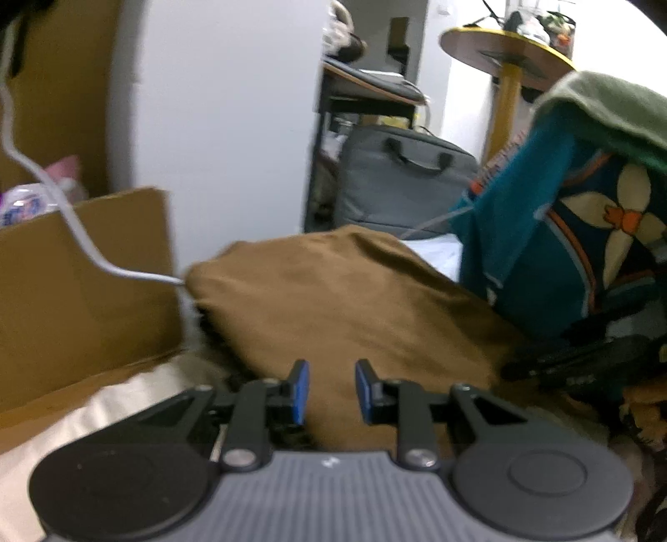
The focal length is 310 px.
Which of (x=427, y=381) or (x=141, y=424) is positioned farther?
(x=427, y=381)

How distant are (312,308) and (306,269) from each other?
0.060 meters

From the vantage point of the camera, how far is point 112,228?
0.250 meters

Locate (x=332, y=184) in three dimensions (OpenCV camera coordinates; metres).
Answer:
(0.005, -0.295, 0.792)

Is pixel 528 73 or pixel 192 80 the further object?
pixel 528 73

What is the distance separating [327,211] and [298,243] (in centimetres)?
48.6

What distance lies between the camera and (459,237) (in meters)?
0.373

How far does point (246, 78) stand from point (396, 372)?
13.62 inches

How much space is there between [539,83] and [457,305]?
1.099 m

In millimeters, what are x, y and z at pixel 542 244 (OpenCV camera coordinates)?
(218, -51, 261)

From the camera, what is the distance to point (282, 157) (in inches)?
14.81

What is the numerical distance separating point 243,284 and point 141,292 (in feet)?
0.467

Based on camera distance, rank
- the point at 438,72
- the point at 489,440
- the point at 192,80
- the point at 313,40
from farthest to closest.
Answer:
the point at 438,72 > the point at 313,40 > the point at 192,80 > the point at 489,440

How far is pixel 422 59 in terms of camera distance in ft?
4.934

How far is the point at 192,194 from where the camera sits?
1.035ft

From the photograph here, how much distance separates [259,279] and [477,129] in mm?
2439

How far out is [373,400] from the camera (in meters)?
0.102

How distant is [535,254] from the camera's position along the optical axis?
0.895ft

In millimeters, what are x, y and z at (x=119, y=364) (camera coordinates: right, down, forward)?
(-273, 90, 325)

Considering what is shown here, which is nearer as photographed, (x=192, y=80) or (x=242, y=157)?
(x=192, y=80)

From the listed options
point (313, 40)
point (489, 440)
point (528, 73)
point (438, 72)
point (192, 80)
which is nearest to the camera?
point (489, 440)

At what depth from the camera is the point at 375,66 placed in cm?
247.0

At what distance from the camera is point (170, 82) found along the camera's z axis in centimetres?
22.8
